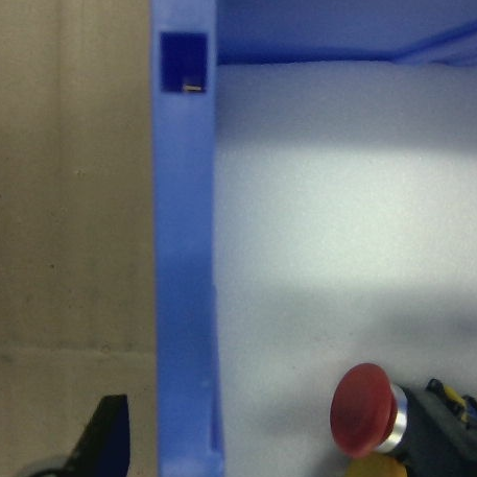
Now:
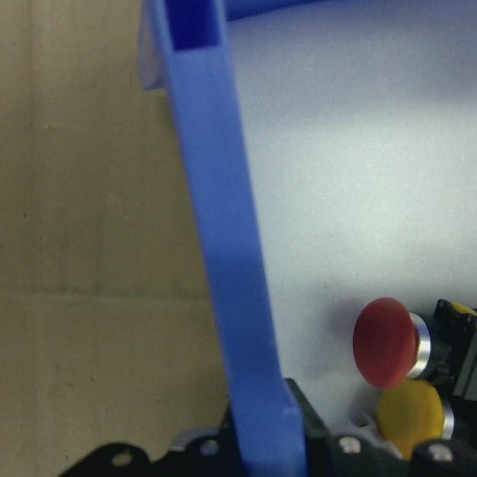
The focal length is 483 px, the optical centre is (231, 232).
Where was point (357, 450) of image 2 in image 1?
on the gripper
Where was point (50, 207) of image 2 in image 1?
[80, 258]
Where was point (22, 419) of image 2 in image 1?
out of view
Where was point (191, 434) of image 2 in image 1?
on the gripper
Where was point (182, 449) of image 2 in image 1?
on the gripper
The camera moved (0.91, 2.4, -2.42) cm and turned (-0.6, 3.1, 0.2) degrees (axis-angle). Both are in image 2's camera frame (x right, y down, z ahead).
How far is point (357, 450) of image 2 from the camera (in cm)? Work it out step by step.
Same point in image 1: it moves with the camera, so can't triangulate
Depth by eye ≈ 11.5 cm
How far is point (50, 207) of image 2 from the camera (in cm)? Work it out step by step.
Same point in image 1: (80, 258)
Lens distortion: small
With the camera's turn undone = (80, 258) rotated by (0.6, -3.1, -0.2) degrees = (51, 254)
Shift in y = 254 − 207 = 47 px
Pixels from centre = 254 − 232 = 22 px
Depth = (focal length × move down − pixels from centre × move ahead) / shift = (483 × 2.4 − 22 × (-2.42)) / 47 = (1159.2 − (-53.24)) / 47 = 1212.44 / 47 = 25.8 cm
